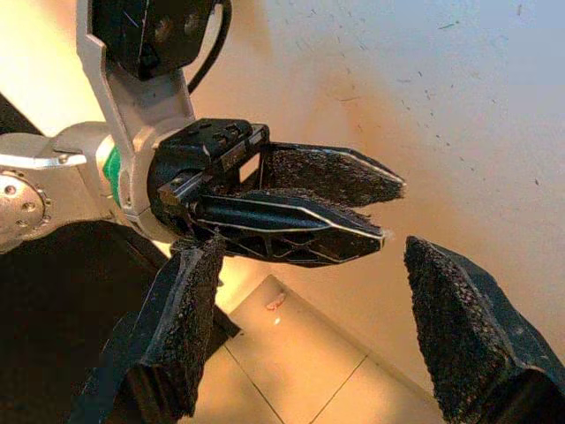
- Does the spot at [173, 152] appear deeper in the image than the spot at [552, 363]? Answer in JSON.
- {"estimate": true}
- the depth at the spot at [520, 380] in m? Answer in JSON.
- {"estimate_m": 0.064}
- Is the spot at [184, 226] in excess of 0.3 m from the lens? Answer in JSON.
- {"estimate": false}
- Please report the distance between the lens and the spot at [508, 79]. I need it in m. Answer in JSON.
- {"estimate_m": 0.156}
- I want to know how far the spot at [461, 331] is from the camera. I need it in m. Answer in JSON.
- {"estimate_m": 0.077}
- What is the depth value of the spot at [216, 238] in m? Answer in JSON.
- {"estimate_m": 0.109}
